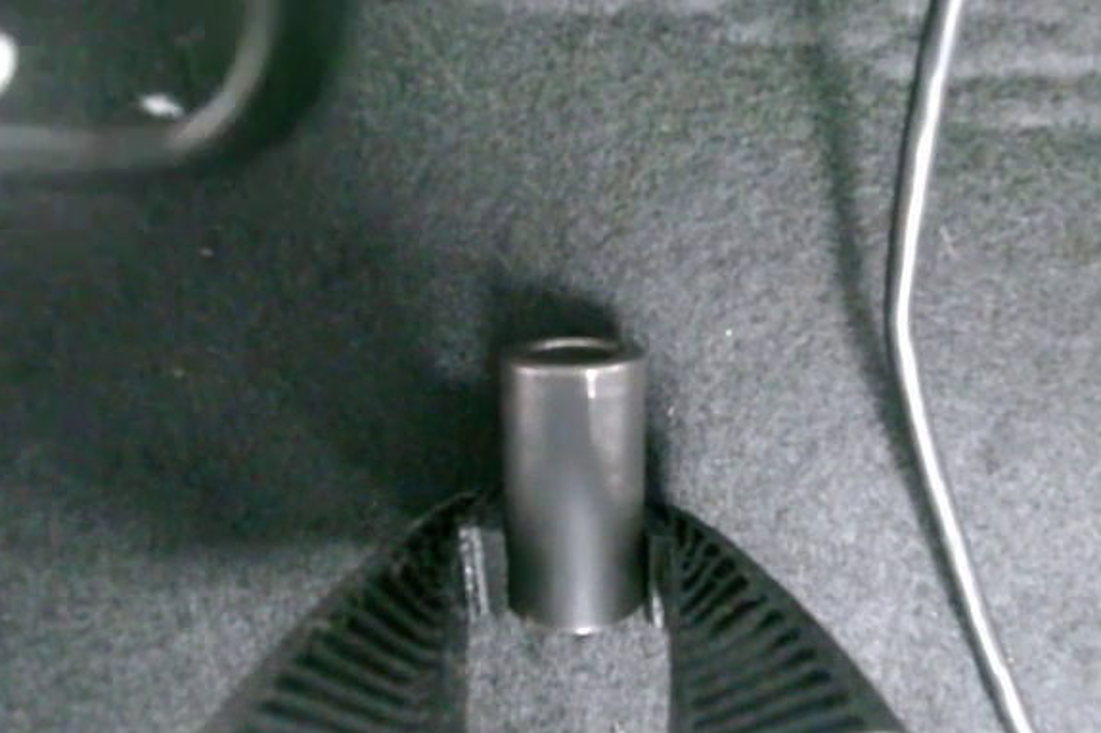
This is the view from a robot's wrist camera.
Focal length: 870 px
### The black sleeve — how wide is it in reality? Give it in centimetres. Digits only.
1.9

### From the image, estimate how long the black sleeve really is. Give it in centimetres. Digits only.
3.8

